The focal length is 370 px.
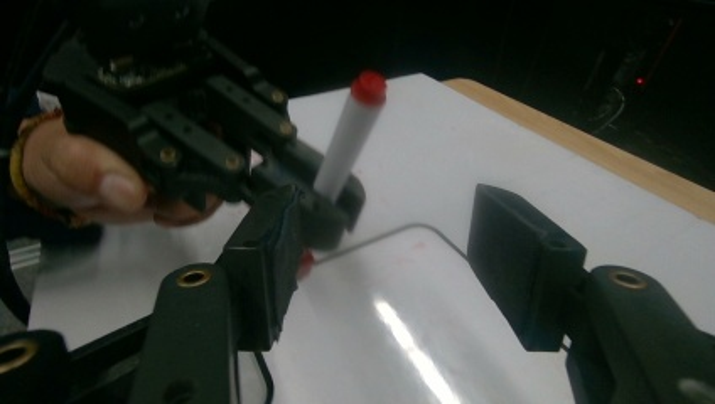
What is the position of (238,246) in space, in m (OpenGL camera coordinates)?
(-0.023, -0.008, -0.070)

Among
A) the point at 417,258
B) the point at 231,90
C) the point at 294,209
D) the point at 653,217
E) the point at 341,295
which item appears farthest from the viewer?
the point at 653,217

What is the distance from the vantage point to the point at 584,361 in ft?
0.221

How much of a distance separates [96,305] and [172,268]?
49 mm

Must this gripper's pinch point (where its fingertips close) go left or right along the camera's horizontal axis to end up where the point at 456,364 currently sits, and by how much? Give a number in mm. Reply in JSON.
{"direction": "right", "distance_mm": 48}

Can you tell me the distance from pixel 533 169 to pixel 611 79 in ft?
5.353

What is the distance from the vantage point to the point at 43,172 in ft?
0.528

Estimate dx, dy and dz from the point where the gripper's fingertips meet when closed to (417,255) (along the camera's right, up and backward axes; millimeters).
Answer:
(37, -30, -160)

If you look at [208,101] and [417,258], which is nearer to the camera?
[208,101]

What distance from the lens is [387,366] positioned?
0.671 feet

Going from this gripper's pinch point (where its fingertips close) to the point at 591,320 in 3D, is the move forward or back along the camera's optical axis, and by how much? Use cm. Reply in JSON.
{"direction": "back", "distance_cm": 4.7}

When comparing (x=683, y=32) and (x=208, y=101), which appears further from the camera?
(x=683, y=32)

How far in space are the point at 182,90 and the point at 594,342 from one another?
0.168 metres

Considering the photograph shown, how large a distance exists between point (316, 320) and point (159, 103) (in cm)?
14.9

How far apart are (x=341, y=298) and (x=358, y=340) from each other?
32 mm

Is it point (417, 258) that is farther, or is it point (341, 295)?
point (417, 258)

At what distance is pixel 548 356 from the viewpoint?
21.1cm

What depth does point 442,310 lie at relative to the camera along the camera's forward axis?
0.235 m

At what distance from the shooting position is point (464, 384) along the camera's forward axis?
19.7 cm

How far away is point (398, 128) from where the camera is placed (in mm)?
432

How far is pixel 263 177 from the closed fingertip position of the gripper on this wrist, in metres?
0.059

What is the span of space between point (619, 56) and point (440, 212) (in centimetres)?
172.1

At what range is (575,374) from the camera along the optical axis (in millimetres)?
70

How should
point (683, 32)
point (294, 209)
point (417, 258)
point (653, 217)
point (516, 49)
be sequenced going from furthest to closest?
point (683, 32)
point (516, 49)
point (653, 217)
point (417, 258)
point (294, 209)

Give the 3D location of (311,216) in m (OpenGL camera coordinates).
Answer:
(-0.017, -0.005, -0.138)

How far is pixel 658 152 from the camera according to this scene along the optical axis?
63.48 inches

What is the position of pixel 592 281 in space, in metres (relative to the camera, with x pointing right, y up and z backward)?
(0.044, -0.015, -0.067)
